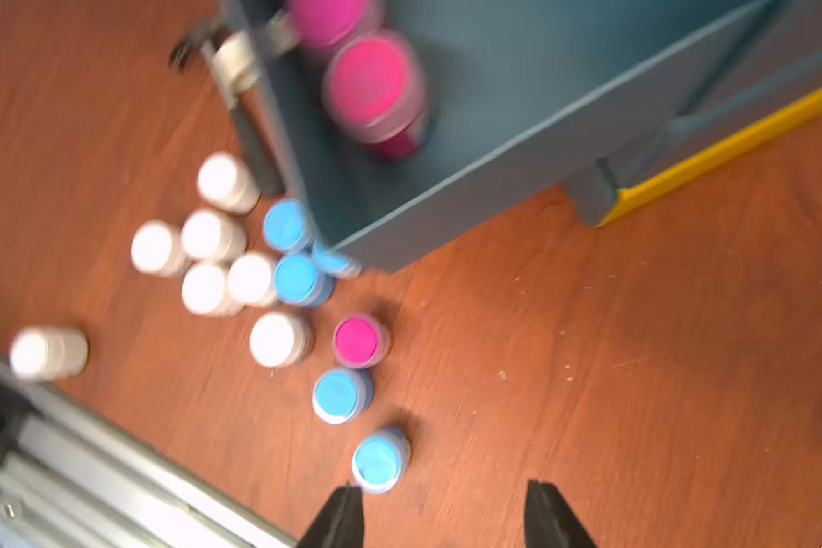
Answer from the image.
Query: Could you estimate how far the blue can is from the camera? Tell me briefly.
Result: Around 27.3 cm.
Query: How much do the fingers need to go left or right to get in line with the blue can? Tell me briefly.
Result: 4.7 cm left.
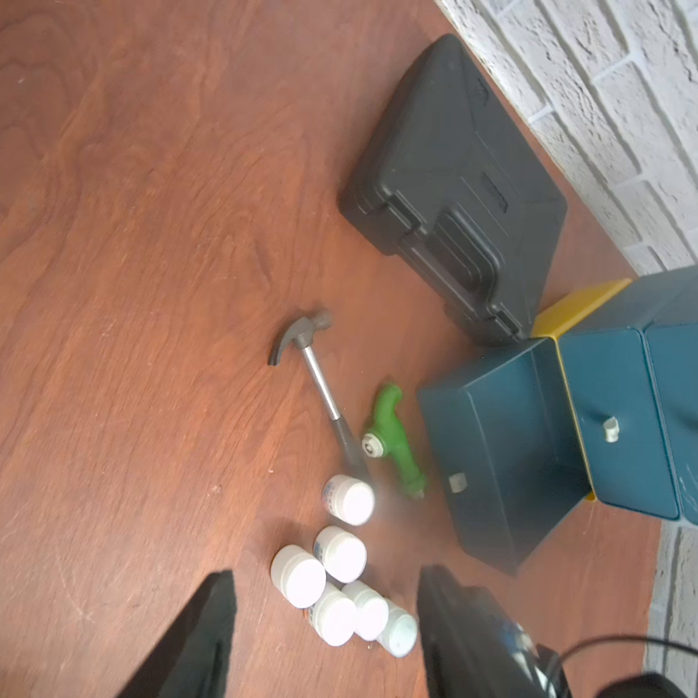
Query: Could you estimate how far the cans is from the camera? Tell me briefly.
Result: Around 31.0 cm.
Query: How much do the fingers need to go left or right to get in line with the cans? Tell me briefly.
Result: 0.2 cm right.
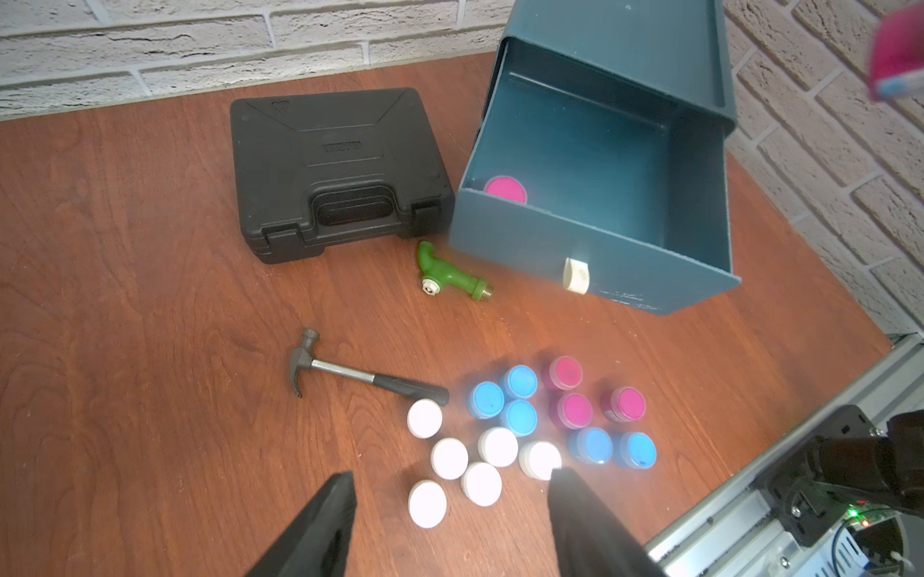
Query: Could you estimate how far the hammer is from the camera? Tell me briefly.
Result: Around 34.4 cm.
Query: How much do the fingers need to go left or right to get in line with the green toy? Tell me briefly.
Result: 0.5 cm left.
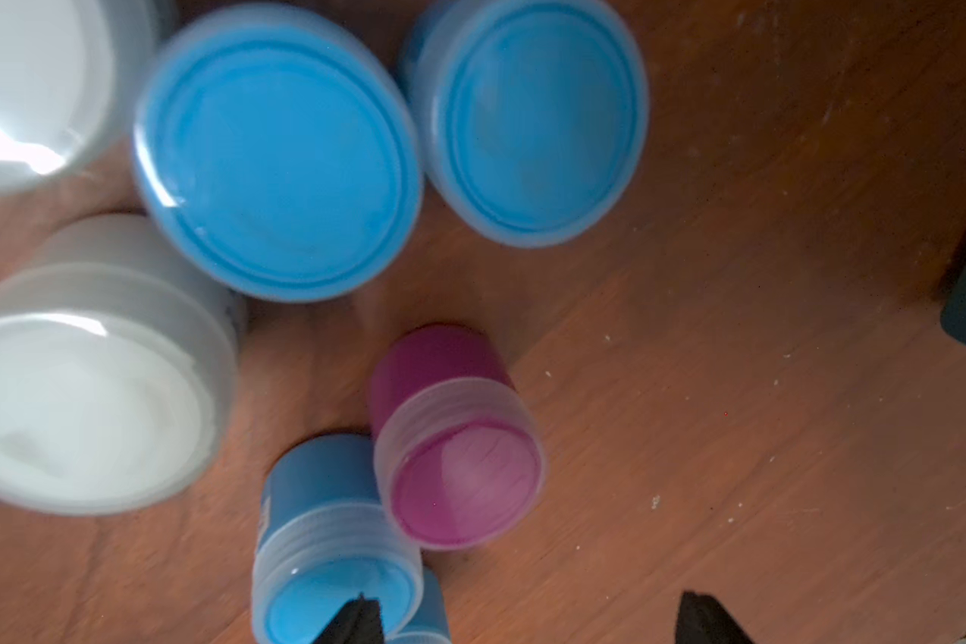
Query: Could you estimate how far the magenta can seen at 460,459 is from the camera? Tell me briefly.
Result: Around 9.9 cm.
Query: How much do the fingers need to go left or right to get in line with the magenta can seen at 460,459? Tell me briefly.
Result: 1.6 cm left.
